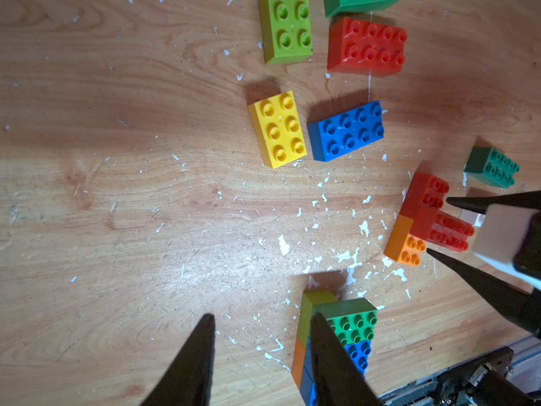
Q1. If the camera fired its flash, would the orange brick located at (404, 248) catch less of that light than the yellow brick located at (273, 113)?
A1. Yes.

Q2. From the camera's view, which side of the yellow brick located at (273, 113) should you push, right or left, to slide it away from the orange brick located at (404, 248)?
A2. Right.

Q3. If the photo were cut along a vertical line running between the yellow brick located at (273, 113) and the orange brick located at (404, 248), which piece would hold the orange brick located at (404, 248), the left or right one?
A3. Right.

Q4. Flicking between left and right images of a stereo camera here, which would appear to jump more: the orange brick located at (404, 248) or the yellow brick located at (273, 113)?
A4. The yellow brick.

